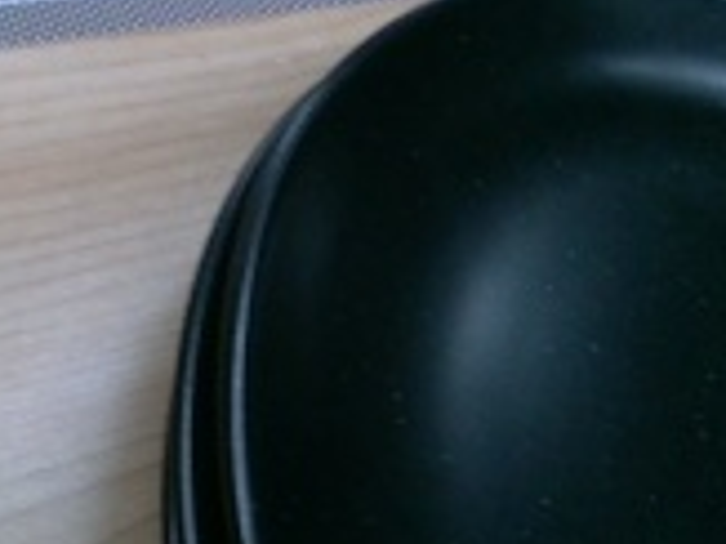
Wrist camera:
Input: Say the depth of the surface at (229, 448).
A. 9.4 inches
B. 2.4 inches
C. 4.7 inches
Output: C
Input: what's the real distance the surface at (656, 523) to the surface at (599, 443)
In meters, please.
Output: 0.016 meters
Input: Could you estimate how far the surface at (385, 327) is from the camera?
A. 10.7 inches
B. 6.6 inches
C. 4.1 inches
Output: B
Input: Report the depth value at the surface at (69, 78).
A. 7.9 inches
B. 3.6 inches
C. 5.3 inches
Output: A
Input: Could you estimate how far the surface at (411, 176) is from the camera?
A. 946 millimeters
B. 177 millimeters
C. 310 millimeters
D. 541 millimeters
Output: B
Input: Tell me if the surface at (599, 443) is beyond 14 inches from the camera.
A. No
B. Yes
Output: A
